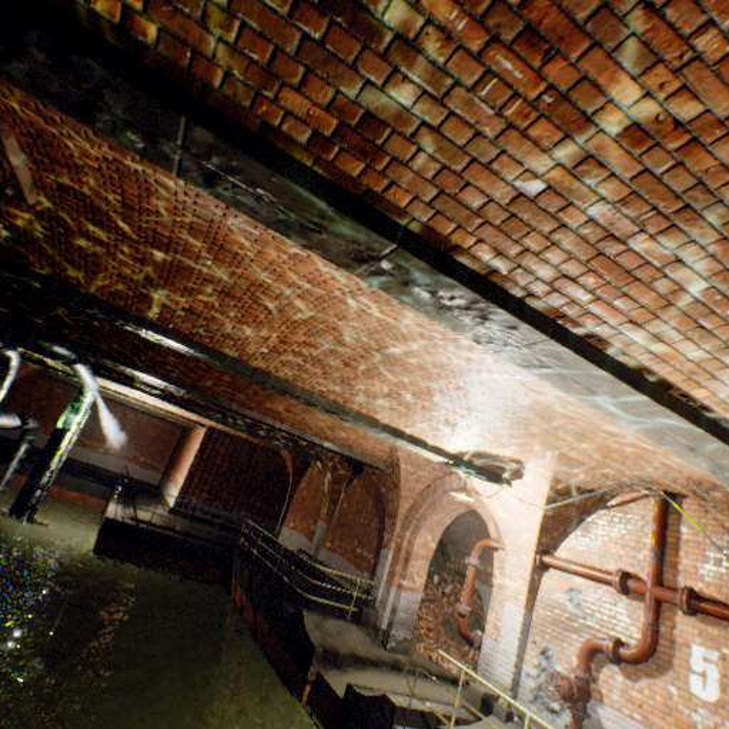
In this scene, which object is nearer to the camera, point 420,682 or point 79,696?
point 420,682

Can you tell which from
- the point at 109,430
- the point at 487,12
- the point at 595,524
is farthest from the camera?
the point at 109,430

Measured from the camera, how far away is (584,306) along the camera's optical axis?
2941 mm

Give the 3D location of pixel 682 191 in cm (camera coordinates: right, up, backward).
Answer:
(149, 82, -214)

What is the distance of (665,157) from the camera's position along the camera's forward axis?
2010mm

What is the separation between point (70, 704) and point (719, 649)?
1717 cm

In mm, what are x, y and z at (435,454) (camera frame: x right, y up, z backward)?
(1302, -1625, -8528)

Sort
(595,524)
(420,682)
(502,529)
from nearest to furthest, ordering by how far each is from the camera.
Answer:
(595,524), (502,529), (420,682)

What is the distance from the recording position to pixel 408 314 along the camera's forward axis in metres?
4.10

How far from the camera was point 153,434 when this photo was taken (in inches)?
1134

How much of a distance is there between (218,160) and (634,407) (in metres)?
3.51

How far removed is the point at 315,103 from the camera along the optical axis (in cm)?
209

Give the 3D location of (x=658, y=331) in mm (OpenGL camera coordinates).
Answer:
(1915, 224, -3021)

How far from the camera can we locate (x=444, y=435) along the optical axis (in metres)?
8.07

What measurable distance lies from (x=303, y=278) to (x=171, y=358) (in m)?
6.95

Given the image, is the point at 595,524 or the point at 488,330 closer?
the point at 488,330

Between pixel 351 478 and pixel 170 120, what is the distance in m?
16.5

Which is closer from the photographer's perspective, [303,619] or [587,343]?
[587,343]

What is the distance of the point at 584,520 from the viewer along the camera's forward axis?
8.91 m

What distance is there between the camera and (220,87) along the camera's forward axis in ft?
6.91

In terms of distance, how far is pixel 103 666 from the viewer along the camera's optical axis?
52.5 ft

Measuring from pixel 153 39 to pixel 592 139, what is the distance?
2.02 m

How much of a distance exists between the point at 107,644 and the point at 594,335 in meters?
19.6
